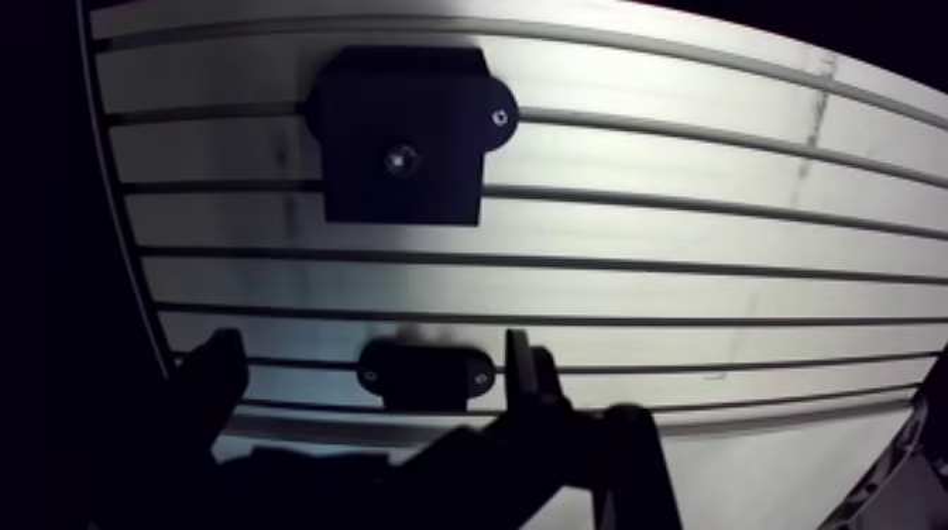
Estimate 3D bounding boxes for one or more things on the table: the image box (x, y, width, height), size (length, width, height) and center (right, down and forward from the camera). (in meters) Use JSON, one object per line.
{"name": "small black mounting bracket", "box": [303, 47, 216, 179], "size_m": [0.113, 0.076, 0.075], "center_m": [-0.033, -0.070, 0.263]}

